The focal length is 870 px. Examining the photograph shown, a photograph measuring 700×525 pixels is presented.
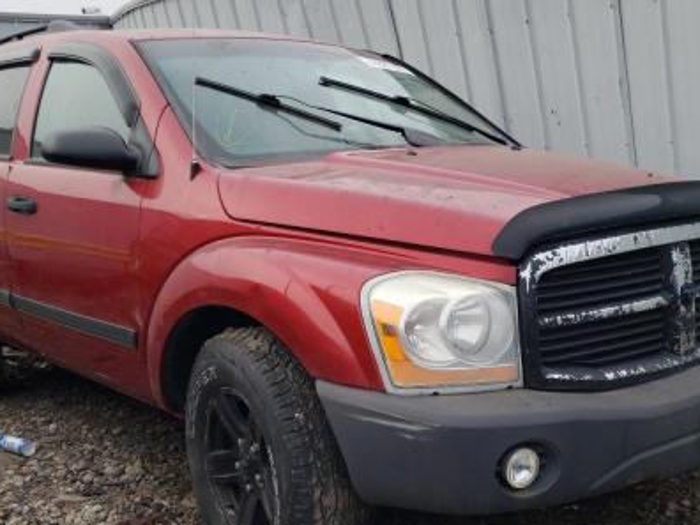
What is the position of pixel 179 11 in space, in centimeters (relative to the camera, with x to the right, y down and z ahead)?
(-181, -266, 922)

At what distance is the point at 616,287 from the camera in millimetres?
2332

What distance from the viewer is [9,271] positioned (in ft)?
12.3

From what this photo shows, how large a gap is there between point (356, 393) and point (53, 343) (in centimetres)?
189

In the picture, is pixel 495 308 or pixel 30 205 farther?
pixel 30 205

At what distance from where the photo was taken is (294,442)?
2.32m

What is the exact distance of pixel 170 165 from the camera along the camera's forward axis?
9.40ft

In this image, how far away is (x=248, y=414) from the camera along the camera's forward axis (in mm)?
2612

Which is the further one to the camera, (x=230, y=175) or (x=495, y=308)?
(x=230, y=175)

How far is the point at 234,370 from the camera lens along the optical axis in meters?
2.47

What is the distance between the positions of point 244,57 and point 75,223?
35.8 inches

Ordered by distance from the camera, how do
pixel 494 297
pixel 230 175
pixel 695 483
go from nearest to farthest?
pixel 494 297 < pixel 230 175 < pixel 695 483

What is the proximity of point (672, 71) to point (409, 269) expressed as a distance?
3.85m

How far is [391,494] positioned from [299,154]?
120 cm

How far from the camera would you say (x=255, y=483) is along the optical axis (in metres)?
2.57

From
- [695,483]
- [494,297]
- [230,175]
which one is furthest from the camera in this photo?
[695,483]

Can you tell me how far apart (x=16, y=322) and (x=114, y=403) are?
2.81 feet

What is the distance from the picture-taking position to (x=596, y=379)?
223cm

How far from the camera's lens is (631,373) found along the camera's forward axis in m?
2.30

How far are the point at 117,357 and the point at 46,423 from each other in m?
1.37

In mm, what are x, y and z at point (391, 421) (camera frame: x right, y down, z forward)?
(101, 388, 2115)

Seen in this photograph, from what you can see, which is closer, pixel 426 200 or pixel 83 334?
pixel 426 200

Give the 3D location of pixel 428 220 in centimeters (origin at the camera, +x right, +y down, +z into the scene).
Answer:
(20, -11, 225)
